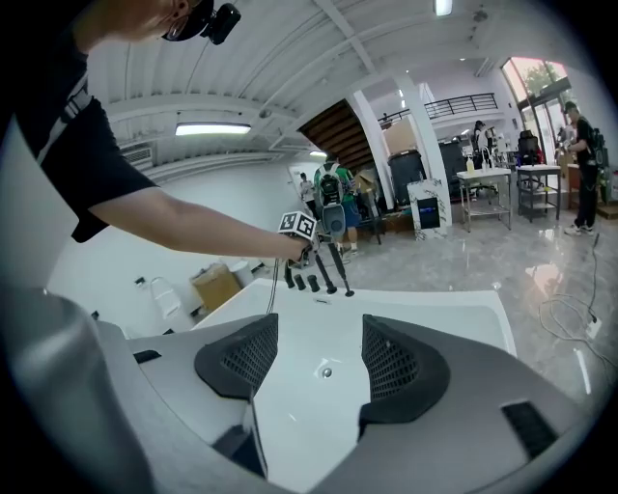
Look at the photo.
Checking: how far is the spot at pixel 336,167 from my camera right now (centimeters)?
I'd say 178.6 cm.
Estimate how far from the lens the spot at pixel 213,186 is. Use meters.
2.648 m from the camera.
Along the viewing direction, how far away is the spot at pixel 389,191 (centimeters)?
Maybe 247.2 cm.
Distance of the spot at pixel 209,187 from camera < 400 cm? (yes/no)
Yes
